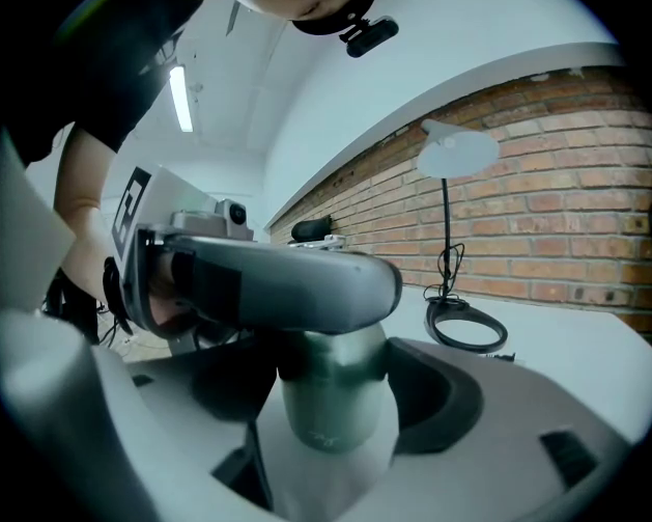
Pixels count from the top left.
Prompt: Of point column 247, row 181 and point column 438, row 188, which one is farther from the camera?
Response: Point column 247, row 181.

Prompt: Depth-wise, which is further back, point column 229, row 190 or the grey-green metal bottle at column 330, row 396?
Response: Point column 229, row 190.

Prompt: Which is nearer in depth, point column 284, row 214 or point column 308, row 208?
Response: Point column 308, row 208.

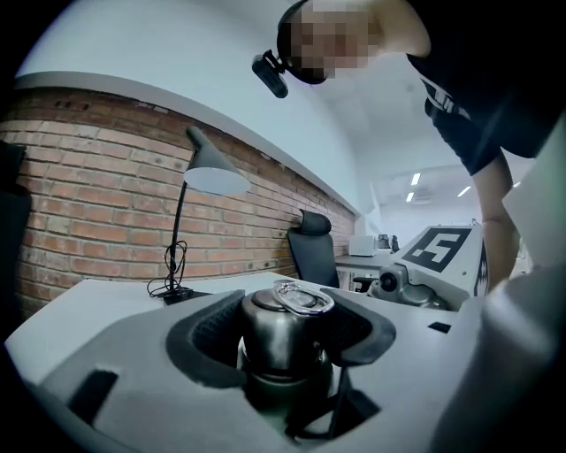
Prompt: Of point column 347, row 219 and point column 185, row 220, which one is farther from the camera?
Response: Point column 347, row 219.

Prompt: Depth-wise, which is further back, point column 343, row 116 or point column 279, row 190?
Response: Point column 343, row 116.

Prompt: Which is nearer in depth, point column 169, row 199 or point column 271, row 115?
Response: Point column 169, row 199.

